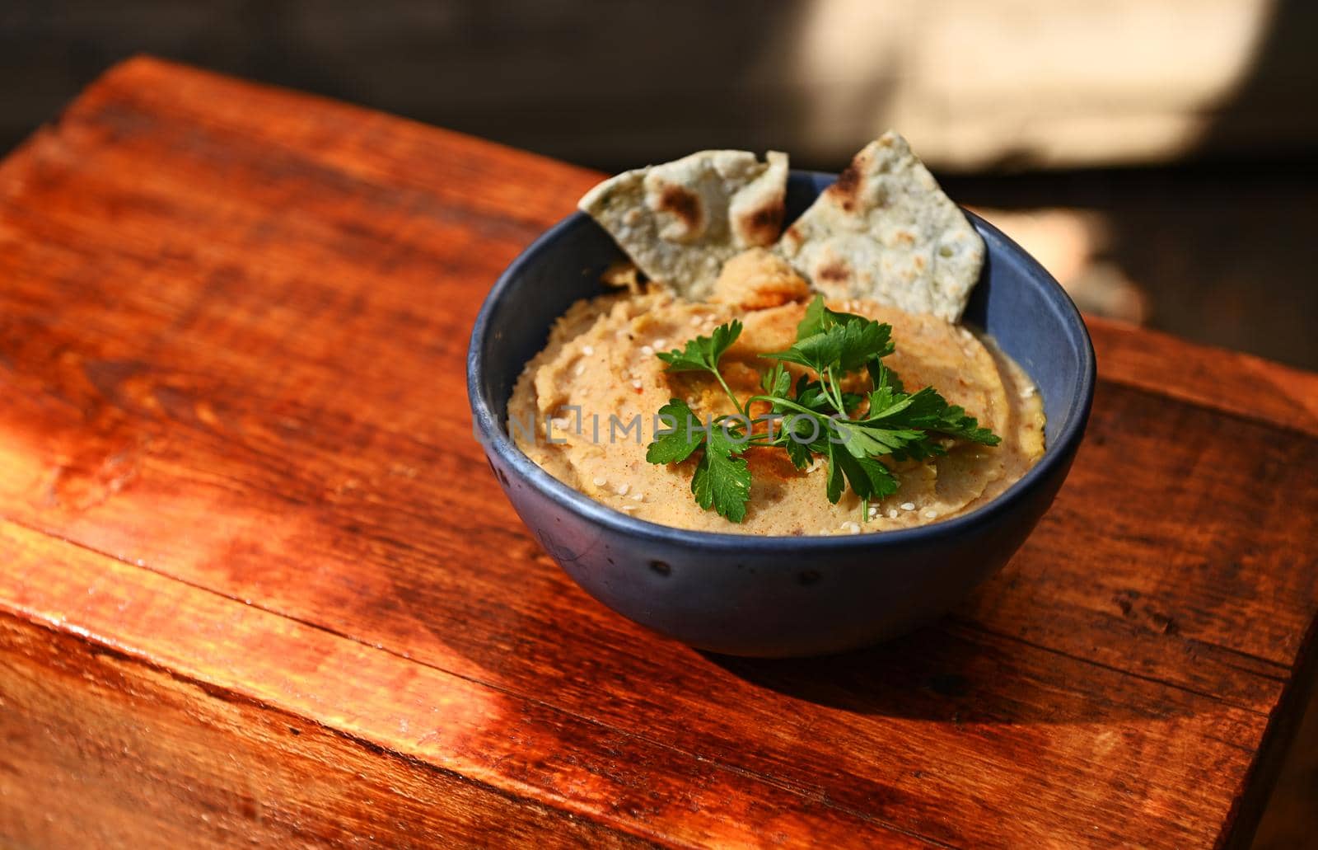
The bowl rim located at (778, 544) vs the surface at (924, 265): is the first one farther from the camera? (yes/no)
no
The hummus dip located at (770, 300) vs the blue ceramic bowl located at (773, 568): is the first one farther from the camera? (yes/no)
yes
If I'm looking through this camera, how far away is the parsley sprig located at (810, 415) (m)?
Estimated at 0.496 meters.
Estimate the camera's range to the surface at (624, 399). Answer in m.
Depth: 0.519 meters.
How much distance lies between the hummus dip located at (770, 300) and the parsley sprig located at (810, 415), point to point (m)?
Roughly 0.067 meters.
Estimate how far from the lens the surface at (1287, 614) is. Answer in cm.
That's 54.4 centimeters.
